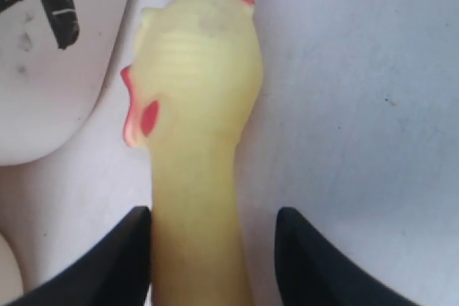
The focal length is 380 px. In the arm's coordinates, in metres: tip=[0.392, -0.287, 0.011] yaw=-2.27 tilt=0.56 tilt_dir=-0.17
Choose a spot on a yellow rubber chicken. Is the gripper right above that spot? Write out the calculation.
Yellow rubber chicken: at (194, 78)
Spot straight below the gripper: (216, 233)
Offset right in the picture ~ -0.002 m
Offset up in the picture ~ 0.046 m
Picture right, in the arm's axes = (cos(yaw), sin(yaw)) = (cos(-2.27), sin(-2.27)) = (-0.644, -0.765)
Picture up, in the arm's axes = (-sin(yaw), cos(yaw)) = (0.765, -0.644)
Move = offset right * picture right + offset up * picture up = -0.002 * (-0.644, -0.765) + 0.046 * (0.765, -0.644) = (0.036, -0.028) m
Goal = tip + move = (0.392, -0.287) + (0.036, -0.028) = (0.428, -0.315) m
Distance to move = sqrt(0.036**2 + (-0.028)**2) = 0.046 m
Lined up (within 0.02 m)? 0.046 >= 0.02, so no
